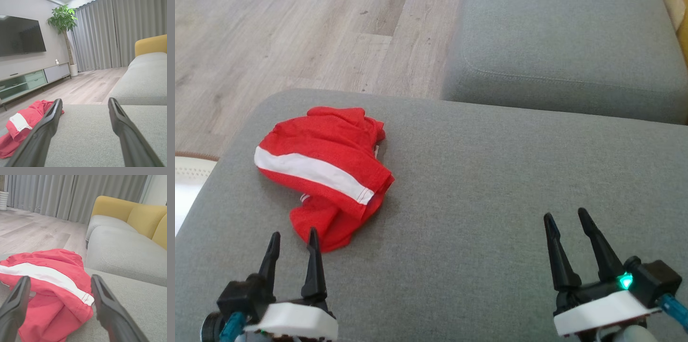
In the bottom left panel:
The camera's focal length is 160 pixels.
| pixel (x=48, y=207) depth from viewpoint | 12 feet |
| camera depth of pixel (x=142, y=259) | 3 feet |
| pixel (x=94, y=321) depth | 1 foot |
